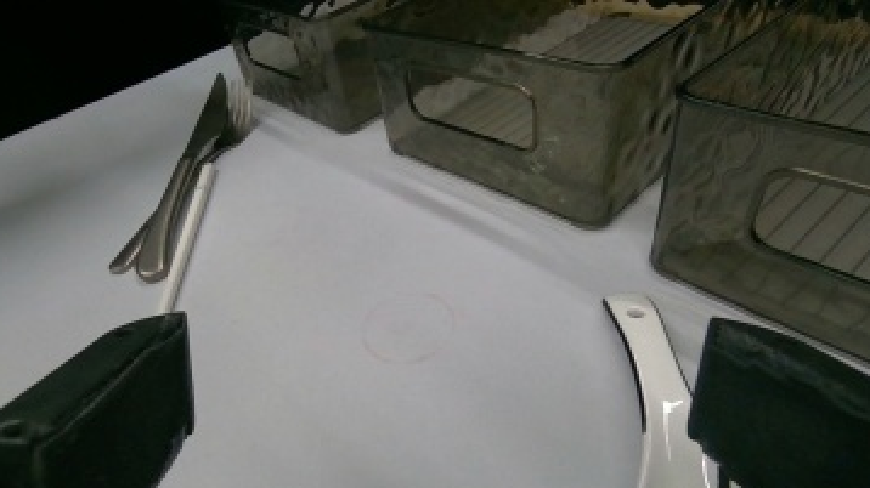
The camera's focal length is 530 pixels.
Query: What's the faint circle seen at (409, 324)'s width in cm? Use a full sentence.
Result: Width-wise, the faint circle seen at (409, 324) comes in at 3.9 cm.
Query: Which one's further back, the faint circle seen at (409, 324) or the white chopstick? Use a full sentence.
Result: Of the faint circle seen at (409, 324) and the white chopstick, the one farther from the camera is the white chopstick.
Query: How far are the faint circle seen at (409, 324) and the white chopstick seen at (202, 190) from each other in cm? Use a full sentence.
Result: Going straight from the faint circle seen at (409, 324) to the white chopstick seen at (202, 190) covers 19.3 cm.
